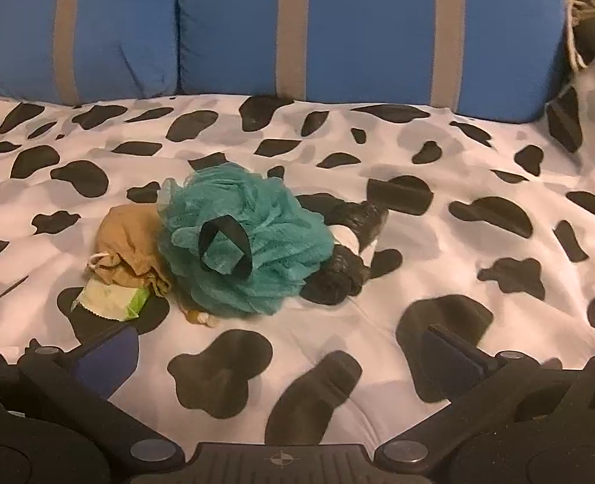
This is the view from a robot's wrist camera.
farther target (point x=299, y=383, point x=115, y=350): Point x=299, y=383
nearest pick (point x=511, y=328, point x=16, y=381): Point x=16, y=381
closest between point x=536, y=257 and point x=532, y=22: Point x=536, y=257
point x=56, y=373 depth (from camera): 7.6 cm
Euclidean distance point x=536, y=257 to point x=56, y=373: 37.5 cm
